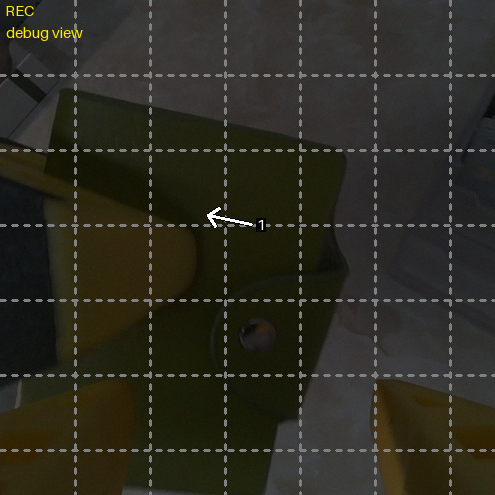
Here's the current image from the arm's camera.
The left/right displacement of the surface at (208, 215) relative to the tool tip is 11 millimetres left.
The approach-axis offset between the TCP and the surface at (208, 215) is 33 millimetres.
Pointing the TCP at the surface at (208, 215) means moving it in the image up.
